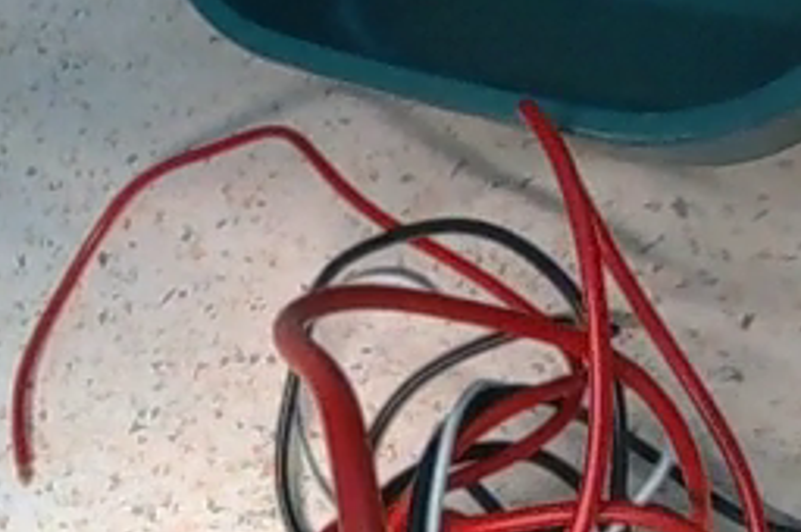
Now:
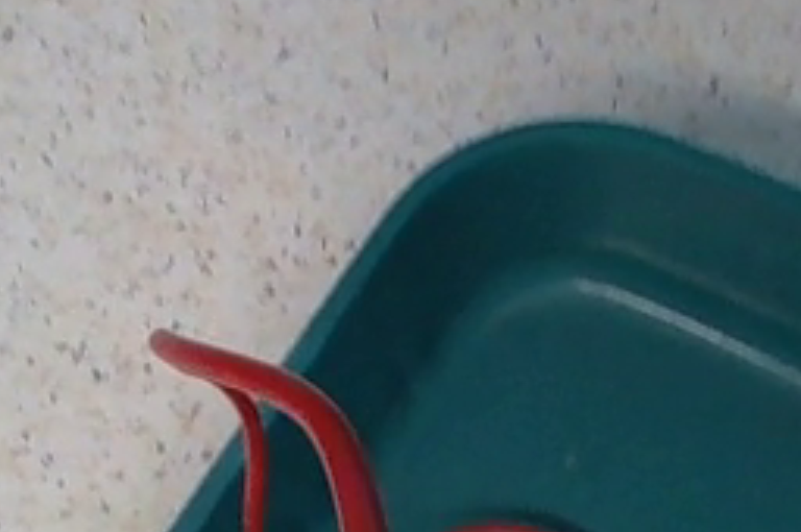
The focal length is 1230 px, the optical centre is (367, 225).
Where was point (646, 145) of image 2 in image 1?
out of view
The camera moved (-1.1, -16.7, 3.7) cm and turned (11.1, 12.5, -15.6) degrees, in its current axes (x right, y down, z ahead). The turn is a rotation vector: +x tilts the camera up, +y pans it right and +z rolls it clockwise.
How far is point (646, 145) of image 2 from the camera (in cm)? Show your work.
Same point in image 1: out of view, so can't triangulate
Estimated depth ≈ 28.5 cm
